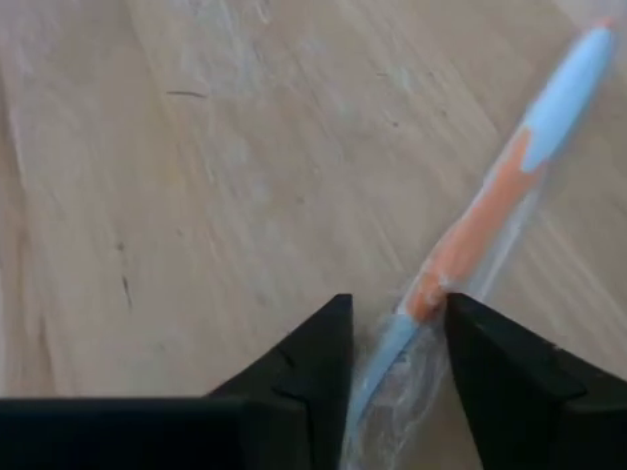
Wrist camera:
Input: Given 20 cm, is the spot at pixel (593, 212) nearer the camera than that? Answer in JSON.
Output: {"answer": true}
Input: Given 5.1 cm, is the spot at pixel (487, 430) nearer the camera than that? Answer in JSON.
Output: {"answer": false}
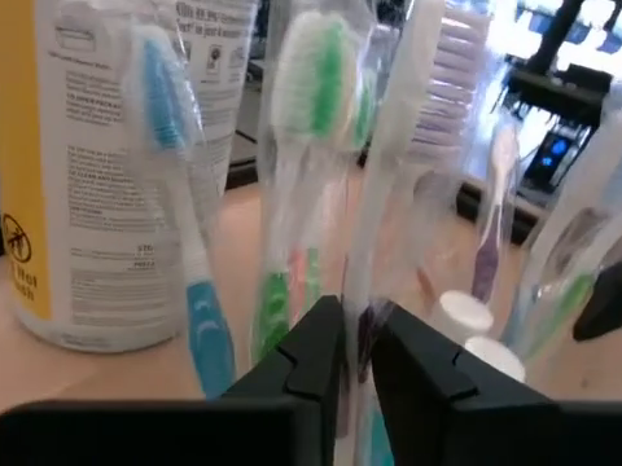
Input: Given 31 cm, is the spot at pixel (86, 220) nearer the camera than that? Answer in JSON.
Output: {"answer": true}
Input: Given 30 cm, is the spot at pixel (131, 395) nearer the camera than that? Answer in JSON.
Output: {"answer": true}
